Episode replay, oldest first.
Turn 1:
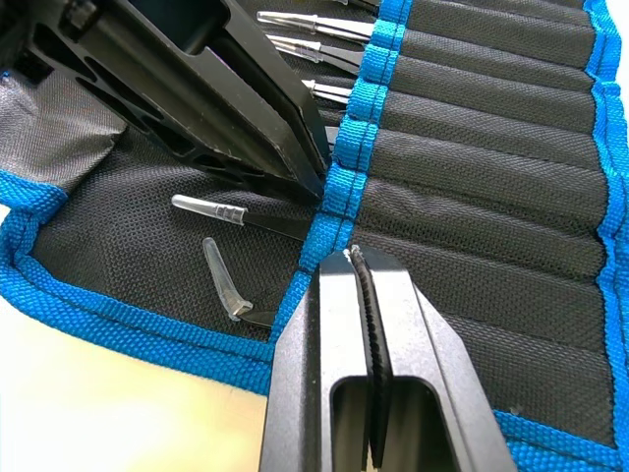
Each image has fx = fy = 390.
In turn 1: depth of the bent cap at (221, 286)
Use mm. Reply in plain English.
The z-distance from the camera to the bent cap at (221, 286) is 105 mm.
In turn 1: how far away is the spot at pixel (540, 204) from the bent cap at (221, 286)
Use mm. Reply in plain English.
In the real scene, the bent cap at (221, 286) and the spot at pixel (540, 204) are separated by 98 mm, point to point.
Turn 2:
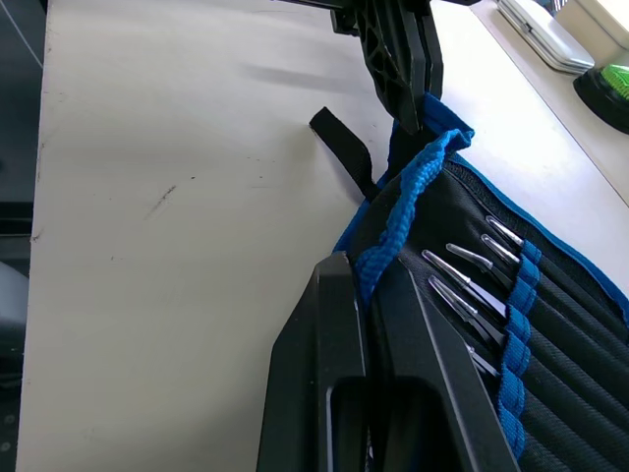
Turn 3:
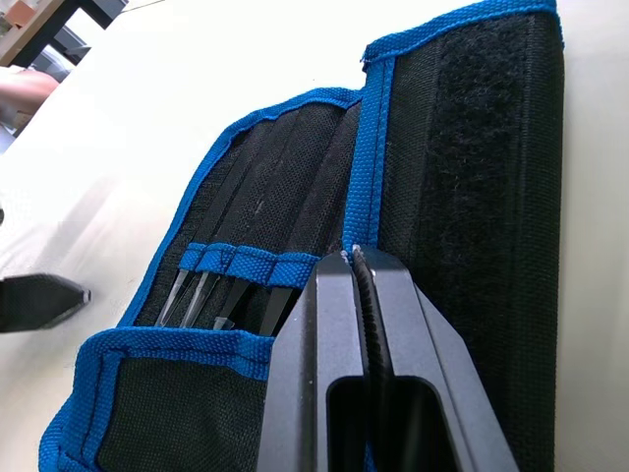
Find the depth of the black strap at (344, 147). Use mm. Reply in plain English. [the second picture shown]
The depth of the black strap at (344, 147) is 198 mm.
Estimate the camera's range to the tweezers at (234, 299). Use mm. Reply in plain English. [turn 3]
Judging by eye, the tweezers at (234, 299) are 124 mm from the camera.
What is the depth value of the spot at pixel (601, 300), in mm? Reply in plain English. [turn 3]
The estimated depth of the spot at pixel (601, 300) from the camera is 82 mm.
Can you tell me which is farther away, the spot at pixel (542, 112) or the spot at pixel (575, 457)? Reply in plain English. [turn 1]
Of the spot at pixel (542, 112) and the spot at pixel (575, 457), the one sitting further away is the spot at pixel (542, 112).
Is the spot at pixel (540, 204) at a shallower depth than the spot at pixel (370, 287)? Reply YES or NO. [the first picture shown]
NO.
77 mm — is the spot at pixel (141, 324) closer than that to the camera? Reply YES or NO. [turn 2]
NO.
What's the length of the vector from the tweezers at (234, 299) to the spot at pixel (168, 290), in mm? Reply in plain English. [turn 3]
The estimated distance from the spot at pixel (168, 290) to the tweezers at (234, 299) is 38 mm.
